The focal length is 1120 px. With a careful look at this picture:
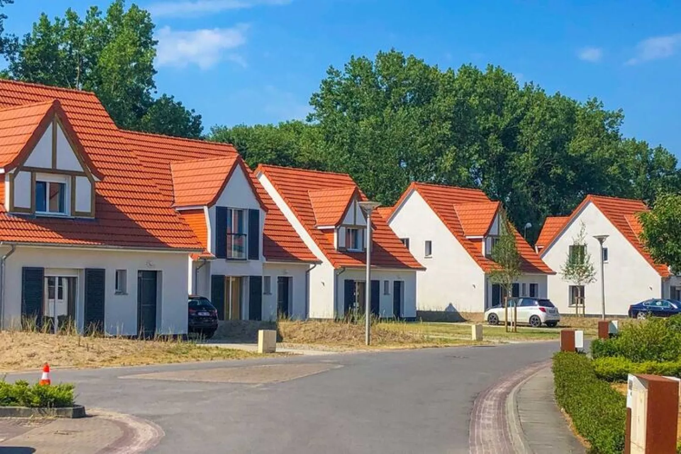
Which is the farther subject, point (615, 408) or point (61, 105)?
point (61, 105)

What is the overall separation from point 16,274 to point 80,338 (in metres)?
5.02

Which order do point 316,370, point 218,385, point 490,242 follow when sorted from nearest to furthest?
point 218,385 → point 316,370 → point 490,242

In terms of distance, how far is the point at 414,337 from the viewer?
4300 cm

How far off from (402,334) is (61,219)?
44.8 feet

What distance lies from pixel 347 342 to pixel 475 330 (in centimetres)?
745

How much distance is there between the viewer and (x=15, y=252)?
34156mm

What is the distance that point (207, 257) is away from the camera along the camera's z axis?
4456 cm

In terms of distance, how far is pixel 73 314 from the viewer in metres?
36.2

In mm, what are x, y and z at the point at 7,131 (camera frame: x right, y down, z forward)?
(-10696, -3077, 36125)

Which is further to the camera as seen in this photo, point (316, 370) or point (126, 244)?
point (126, 244)

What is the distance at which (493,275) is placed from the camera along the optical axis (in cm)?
5600

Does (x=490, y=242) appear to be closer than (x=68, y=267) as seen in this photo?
No

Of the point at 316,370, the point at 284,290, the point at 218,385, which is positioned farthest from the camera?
the point at 284,290

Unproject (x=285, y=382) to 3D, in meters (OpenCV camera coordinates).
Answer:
(-1.19, 3.33, 24.16)

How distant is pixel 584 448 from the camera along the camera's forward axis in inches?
604

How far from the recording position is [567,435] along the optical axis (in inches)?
658

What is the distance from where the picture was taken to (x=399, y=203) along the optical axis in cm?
7181

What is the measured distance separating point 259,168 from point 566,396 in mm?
41642

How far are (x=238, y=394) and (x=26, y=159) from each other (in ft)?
54.2

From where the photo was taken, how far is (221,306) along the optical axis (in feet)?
151

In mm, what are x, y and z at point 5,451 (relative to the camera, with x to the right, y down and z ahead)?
(-4143, 2781, 13922)

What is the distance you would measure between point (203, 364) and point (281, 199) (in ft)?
97.3
